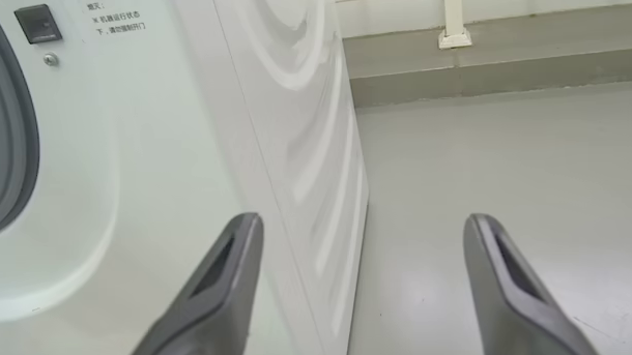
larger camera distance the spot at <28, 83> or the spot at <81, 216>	The spot at <81, 216>
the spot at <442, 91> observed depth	1047 millimetres
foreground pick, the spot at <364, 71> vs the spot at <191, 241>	The spot at <191, 241>
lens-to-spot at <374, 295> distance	686 millimetres
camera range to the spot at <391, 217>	798 millimetres
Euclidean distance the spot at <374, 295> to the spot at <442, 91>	527 millimetres
